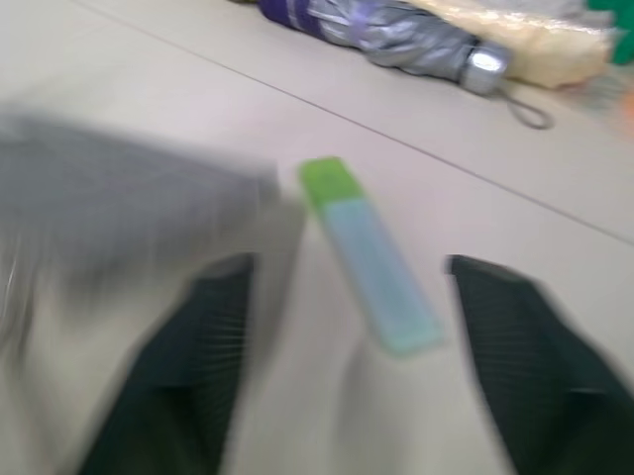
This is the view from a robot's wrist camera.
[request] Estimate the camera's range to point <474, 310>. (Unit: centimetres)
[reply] Depth: 9.1cm.
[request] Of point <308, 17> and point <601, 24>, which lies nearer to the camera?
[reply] It looks like point <601, 24> is nearer.
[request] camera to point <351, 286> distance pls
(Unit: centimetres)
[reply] About 18.2cm from the camera.
